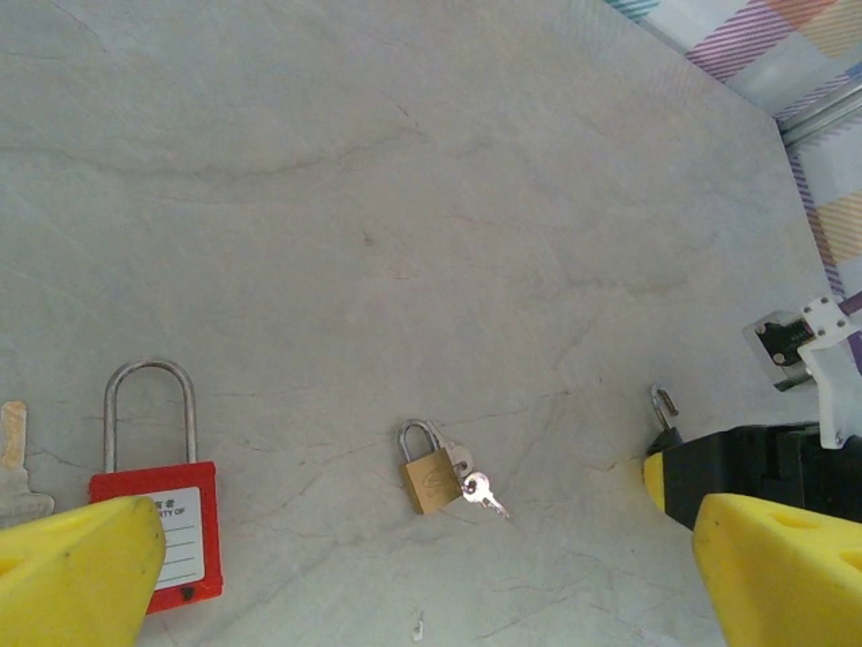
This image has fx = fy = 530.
If the camera may only move in a straight line, which of the red padlock at pixel [181, 491] or the small key at pixel [477, 485] is the shorter trip to bump?
Answer:
the red padlock
After an up-down flip of the picture, where would the small key at pixel [477, 485] sit relative to the red padlock at pixel [181, 491]: right or left?
Answer:
right
Does a push to the left in the image carry the red padlock at pixel [181, 491] away from or toward the small key at pixel [477, 485]?
Answer:
away from
